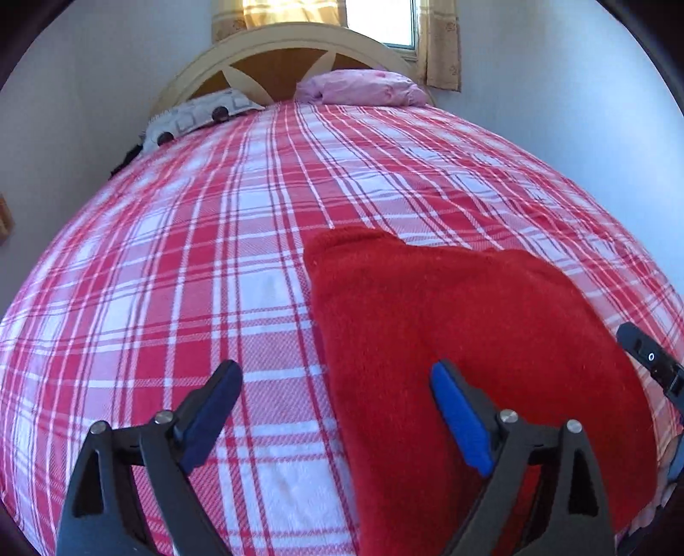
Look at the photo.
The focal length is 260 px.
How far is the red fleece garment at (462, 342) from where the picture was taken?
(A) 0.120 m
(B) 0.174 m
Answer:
(A) 0.120 m
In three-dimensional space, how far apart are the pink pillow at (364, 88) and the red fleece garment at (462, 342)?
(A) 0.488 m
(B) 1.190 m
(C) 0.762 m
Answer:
(B) 1.190 m
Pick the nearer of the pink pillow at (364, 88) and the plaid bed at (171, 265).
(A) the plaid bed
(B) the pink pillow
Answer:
(A) the plaid bed
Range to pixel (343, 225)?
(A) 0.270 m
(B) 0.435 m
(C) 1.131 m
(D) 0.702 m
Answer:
(A) 0.270 m
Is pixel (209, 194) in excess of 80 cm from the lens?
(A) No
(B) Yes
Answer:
(A) No
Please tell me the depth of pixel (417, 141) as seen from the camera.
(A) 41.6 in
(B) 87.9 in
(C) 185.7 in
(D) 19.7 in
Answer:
(D) 19.7 in
